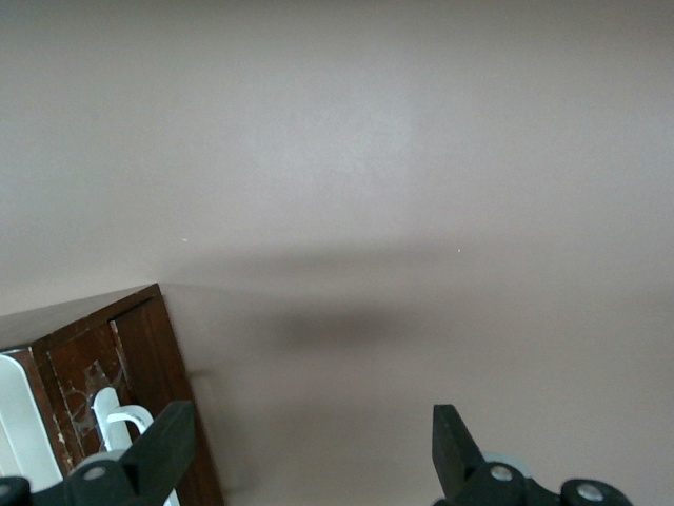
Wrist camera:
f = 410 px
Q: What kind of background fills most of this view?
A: Most of the view is a plain, pale greyish wall-like surface.
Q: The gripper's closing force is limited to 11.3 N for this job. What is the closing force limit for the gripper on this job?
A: The closing force limit is 11.3 N.
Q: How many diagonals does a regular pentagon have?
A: A regular pentagon has five diagonals.
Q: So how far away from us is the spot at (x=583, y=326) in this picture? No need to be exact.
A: 0.51 meters
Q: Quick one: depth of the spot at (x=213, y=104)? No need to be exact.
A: 0.46 meters
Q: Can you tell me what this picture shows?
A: A pale, mostly bare surface with a worn dark brown wooden piece and some white objects at the lower left, and black gripper fingers along the bottom edge.
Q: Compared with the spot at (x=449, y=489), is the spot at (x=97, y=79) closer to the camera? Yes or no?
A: no
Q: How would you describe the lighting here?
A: Dim and uneven, with soft shadows
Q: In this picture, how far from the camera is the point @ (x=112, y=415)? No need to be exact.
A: 0.35 meters
